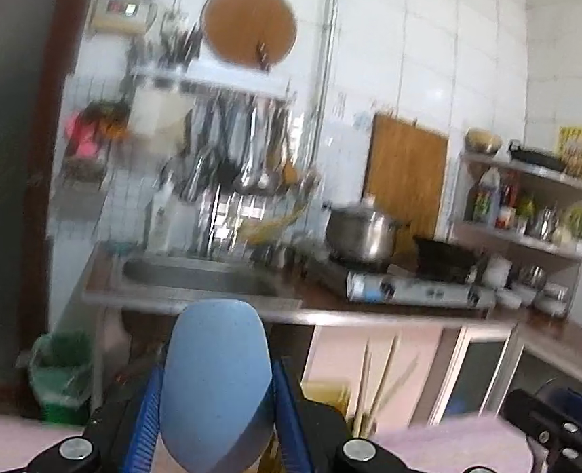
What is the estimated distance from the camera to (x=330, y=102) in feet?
5.368

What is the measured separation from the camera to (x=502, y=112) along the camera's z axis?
2.040 m

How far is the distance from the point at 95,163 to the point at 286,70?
0.799 meters

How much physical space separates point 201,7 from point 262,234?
0.901 m

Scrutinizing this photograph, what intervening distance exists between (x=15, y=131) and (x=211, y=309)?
4.938ft

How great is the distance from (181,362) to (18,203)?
1504mm

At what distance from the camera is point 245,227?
5.053 ft

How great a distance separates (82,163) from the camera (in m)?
1.220

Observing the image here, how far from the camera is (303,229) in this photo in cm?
165.3

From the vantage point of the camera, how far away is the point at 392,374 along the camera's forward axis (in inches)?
53.12

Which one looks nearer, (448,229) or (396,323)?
(396,323)

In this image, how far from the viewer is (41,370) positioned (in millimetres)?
1063

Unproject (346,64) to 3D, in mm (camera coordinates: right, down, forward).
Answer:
(253, -711, 1641)

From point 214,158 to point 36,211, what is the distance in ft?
2.207

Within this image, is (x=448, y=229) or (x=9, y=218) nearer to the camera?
(x=9, y=218)

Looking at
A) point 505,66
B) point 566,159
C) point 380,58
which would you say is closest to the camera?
point 380,58

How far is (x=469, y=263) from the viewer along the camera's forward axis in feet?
4.939

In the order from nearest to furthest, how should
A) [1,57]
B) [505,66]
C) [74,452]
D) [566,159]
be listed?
[74,452] < [1,57] < [566,159] < [505,66]

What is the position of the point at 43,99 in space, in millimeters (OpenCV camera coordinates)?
(-850, -510, 1244)

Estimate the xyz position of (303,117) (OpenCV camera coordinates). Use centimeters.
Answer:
(5.8, -46.1, 159.4)

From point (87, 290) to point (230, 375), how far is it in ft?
2.983

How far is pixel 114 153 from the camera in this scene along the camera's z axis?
1.357 meters

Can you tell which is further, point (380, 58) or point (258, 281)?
point (380, 58)
